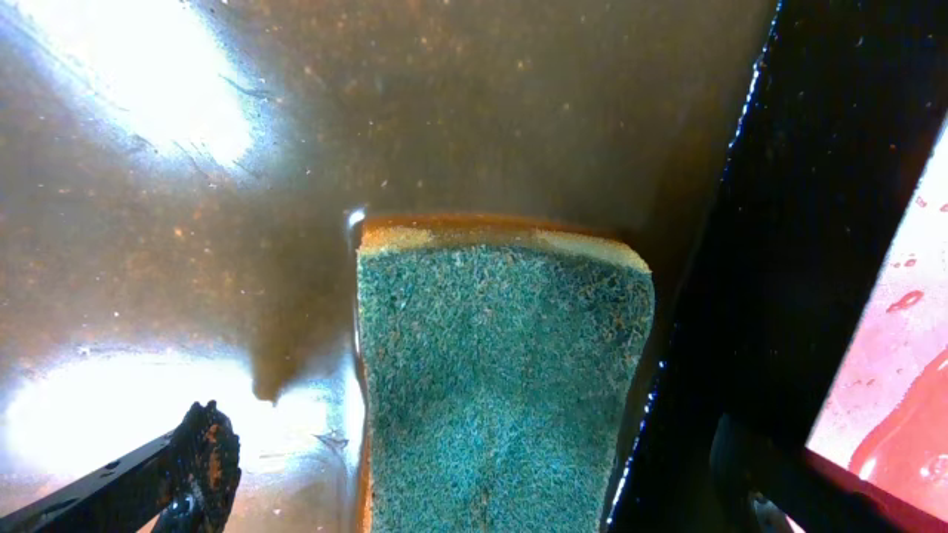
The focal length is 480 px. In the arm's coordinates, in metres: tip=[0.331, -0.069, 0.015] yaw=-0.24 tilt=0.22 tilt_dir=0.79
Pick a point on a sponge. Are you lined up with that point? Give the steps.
Sponge: at (508, 302)
Spot straight below the gripper: (459, 383)
Error right in the picture ≈ 0.008 m
Error up in the picture ≈ 0.027 m
Picture right, in the arm's axes = (cos(yaw), sin(yaw)) = (cos(-0.24), sin(-0.24)) = (0.971, -0.238)
Picture up, in the arm's axes = (-sin(yaw), cos(yaw)) = (0.238, 0.971)
Move = error right · picture right + error up · picture up = 0.008 · (0.971, -0.238) + 0.027 · (0.238, 0.971) = (0.014, 0.024) m
Target = tip + move = (0.331, -0.069) + (0.014, 0.024) = (0.345, -0.045) m
Length of the move = √(0.014² + 0.024²) = 0.028 m
Lined up (within 0.02 m)? 0.028 ≥ 0.02, so no
